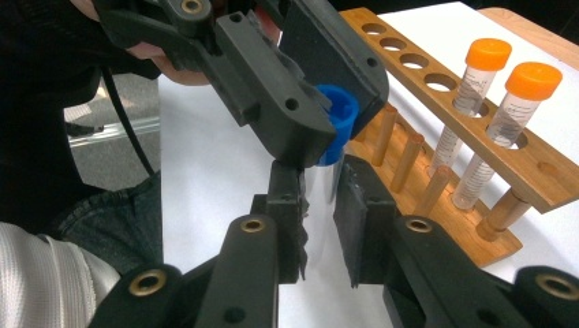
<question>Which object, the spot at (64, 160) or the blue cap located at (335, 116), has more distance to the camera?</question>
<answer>The spot at (64, 160).</answer>
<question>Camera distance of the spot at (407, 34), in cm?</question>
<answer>43.5 cm.</answer>
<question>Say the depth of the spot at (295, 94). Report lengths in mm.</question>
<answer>69 mm.</answer>
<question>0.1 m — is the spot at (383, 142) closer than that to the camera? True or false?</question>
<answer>False.</answer>
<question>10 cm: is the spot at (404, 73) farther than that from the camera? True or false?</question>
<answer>True.</answer>
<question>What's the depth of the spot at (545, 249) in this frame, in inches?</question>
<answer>8.6 in.</answer>
